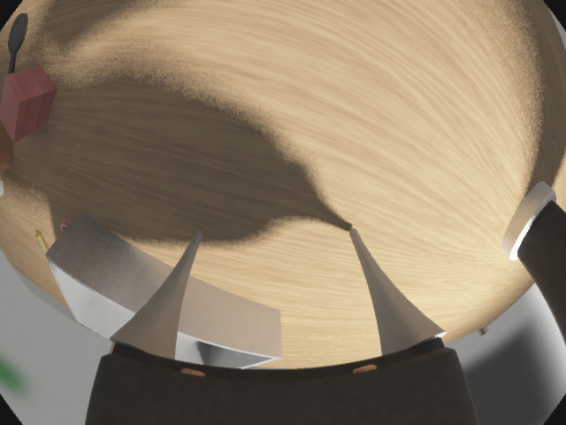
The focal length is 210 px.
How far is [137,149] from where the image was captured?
7.2cm

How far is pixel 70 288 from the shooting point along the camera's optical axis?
0.291 feet

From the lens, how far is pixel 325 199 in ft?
0.299

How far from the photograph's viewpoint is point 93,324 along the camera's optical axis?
12.6 centimetres

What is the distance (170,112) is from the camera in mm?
65

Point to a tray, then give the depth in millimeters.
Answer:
[140,280], 94 millimeters

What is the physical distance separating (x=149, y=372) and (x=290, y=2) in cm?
10.2

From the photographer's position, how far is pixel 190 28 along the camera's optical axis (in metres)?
0.047

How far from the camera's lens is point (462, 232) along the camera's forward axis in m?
0.111

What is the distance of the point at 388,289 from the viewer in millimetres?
65

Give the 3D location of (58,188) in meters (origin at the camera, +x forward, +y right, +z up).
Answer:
(0.076, -0.142, 0.015)

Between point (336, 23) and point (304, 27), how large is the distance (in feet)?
0.037

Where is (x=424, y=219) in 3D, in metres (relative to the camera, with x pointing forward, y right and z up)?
(0.101, 0.082, -0.004)
